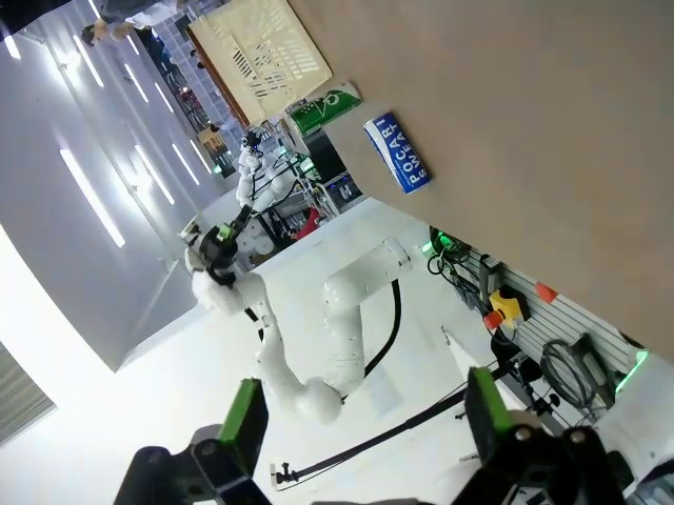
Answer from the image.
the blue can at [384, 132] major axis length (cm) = 13.1
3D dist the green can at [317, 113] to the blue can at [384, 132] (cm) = 15.0
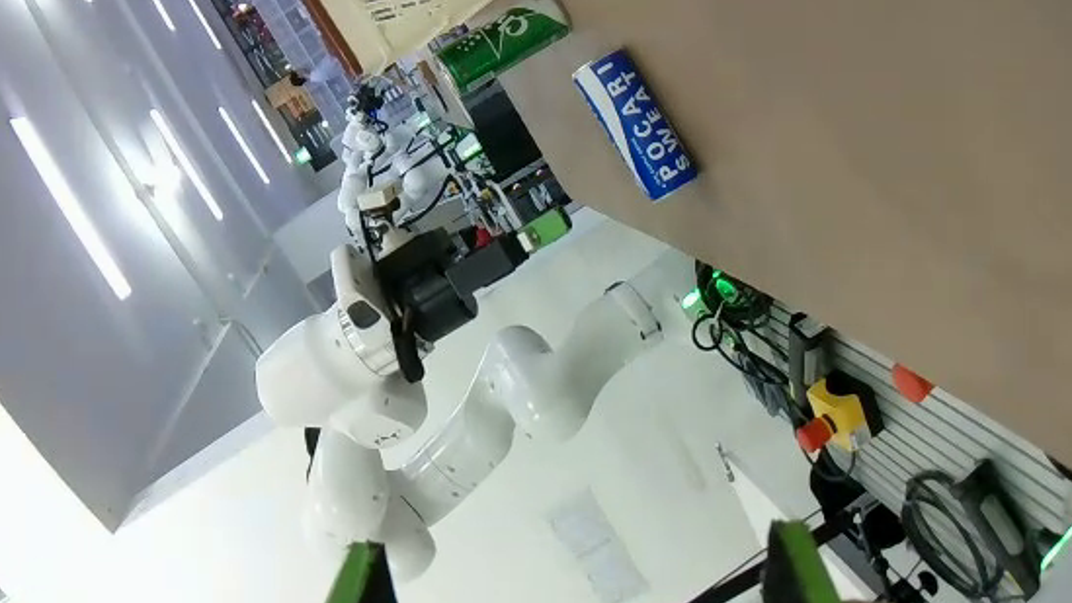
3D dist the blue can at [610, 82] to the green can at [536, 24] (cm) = 13.3
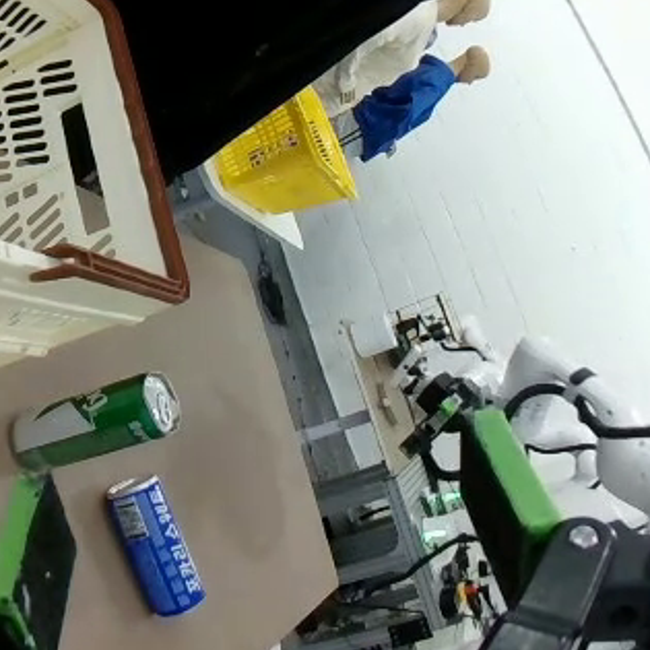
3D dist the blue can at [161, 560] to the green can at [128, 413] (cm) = 19.1
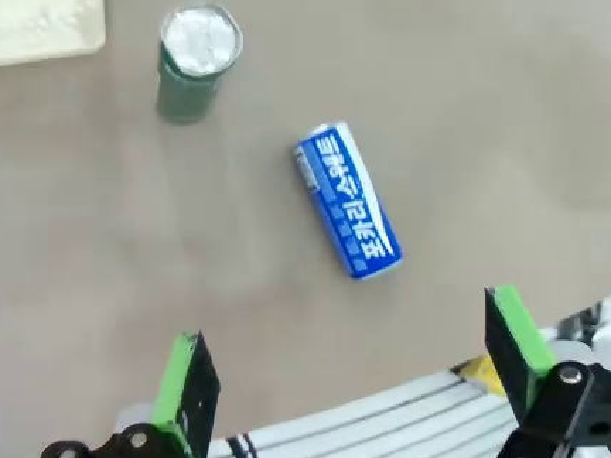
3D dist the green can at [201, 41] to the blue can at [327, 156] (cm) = 15.1
